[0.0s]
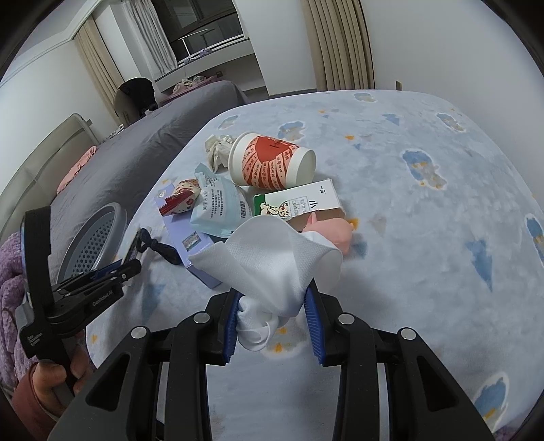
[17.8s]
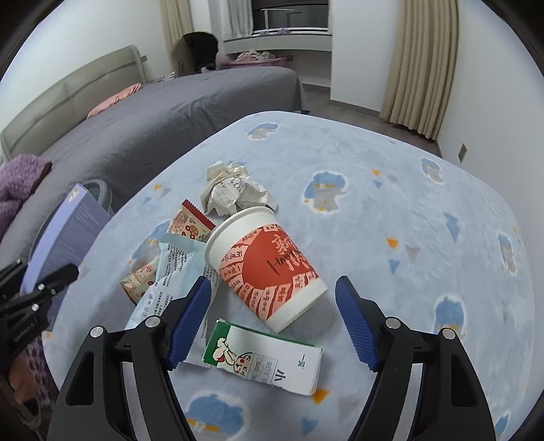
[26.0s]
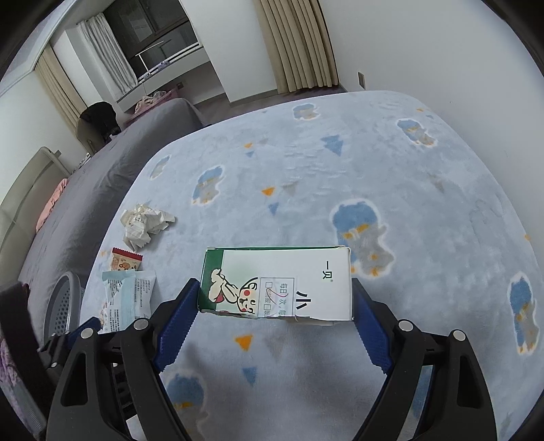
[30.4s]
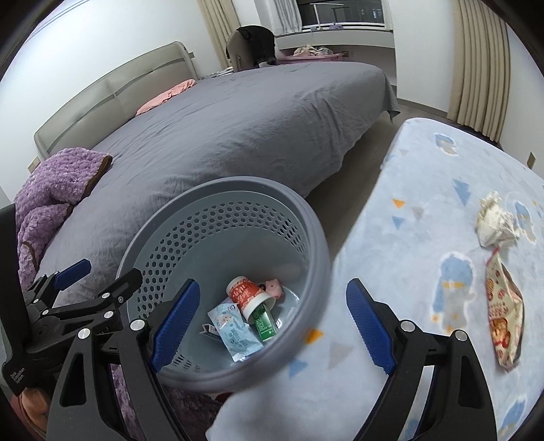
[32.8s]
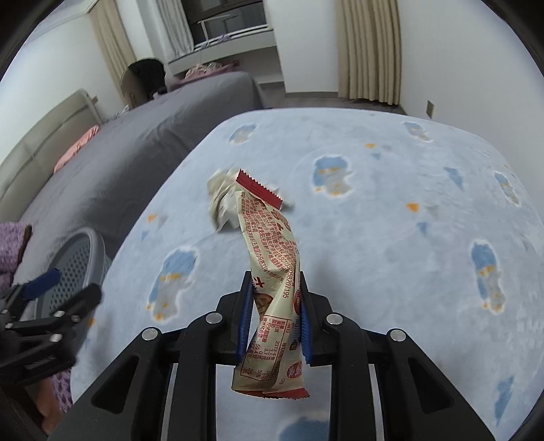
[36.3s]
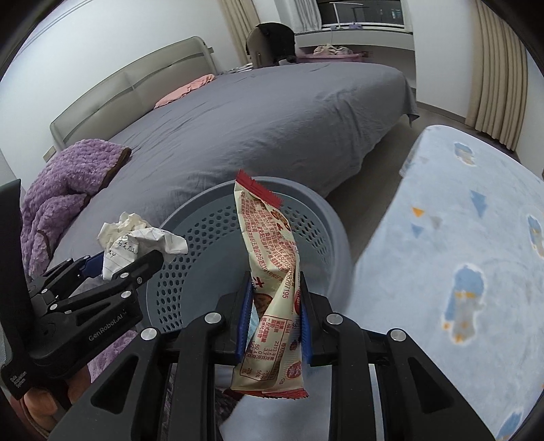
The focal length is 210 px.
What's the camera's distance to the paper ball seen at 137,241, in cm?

14.6 centimetres

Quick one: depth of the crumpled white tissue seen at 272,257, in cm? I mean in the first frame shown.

11.1 centimetres

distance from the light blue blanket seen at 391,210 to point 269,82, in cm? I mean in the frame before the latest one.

260.9 centimetres

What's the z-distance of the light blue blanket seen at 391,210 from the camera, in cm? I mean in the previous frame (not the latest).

20.2 centimetres

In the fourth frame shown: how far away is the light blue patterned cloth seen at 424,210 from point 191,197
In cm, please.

31.7 centimetres

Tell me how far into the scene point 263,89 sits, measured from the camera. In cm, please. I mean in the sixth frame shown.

65.8 centimetres

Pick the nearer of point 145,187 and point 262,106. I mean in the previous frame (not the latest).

point 145,187

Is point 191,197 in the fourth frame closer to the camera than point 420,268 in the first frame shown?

no

